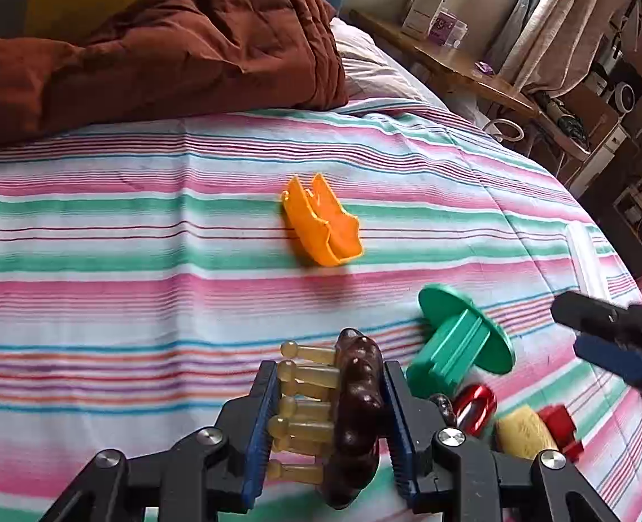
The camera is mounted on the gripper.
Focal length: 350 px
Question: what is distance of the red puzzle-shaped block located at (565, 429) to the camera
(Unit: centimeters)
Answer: 15.3

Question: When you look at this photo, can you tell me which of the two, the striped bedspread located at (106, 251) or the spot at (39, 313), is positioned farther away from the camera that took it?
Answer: striped bedspread located at (106, 251)

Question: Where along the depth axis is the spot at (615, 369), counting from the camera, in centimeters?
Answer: 14.4

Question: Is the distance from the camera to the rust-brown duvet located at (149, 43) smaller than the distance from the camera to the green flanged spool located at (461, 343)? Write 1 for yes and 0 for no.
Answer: 0

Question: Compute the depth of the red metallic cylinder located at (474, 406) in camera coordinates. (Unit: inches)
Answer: 6.2

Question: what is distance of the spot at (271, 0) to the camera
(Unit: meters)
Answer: 0.313

